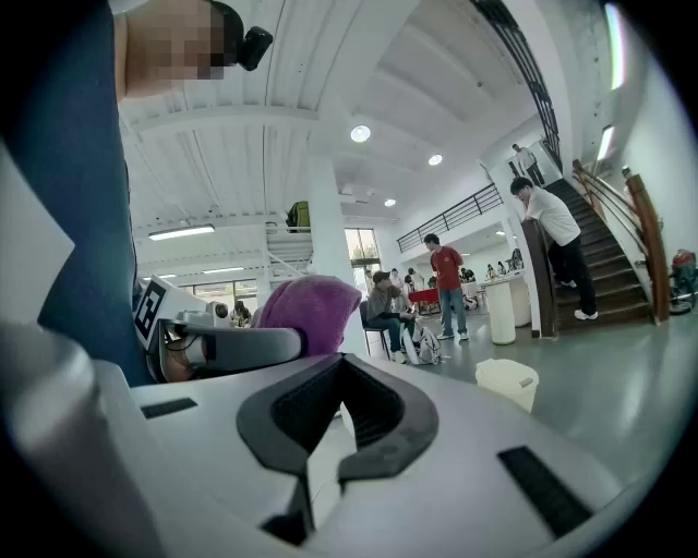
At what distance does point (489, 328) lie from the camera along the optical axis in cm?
207.6

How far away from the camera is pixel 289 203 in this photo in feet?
8.42

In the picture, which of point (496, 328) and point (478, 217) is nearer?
point (496, 328)

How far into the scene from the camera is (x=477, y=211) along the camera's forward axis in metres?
4.97

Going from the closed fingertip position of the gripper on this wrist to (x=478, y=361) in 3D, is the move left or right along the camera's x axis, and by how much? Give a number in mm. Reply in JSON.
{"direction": "right", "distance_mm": 1354}

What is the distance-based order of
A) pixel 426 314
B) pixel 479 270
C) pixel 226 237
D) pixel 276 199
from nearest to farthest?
pixel 276 199
pixel 226 237
pixel 426 314
pixel 479 270

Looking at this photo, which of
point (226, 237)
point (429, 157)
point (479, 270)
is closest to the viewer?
point (226, 237)

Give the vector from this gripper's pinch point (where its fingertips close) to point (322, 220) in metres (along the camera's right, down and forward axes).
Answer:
(-0.208, -0.510, 1.242)

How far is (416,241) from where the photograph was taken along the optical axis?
309.34 inches

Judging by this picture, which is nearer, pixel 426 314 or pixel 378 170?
pixel 426 314

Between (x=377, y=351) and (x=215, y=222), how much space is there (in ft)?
11.40

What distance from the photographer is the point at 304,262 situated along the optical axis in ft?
7.54

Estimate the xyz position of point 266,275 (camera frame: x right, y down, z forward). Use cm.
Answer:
(-67.7, 0.6, 129.5)

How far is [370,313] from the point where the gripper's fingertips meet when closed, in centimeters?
224.6

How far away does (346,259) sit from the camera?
1.35 meters

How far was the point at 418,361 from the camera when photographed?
1634mm

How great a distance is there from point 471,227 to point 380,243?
453.7 cm

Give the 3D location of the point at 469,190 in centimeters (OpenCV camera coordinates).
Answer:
(469.7, -325.7, 508.4)

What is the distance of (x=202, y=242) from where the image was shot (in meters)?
2.98

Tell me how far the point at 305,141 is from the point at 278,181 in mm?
741

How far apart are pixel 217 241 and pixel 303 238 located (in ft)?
9.49

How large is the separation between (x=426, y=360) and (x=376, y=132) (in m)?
6.08

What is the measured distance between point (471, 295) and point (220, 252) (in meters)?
6.89

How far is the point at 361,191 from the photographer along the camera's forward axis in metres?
6.67

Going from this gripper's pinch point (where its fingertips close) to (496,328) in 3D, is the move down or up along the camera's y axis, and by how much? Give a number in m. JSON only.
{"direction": "down", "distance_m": 0.575}

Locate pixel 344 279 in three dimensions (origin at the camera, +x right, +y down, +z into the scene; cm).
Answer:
(-2.9, 4.0, 131.3)

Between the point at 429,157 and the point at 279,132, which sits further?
the point at 429,157
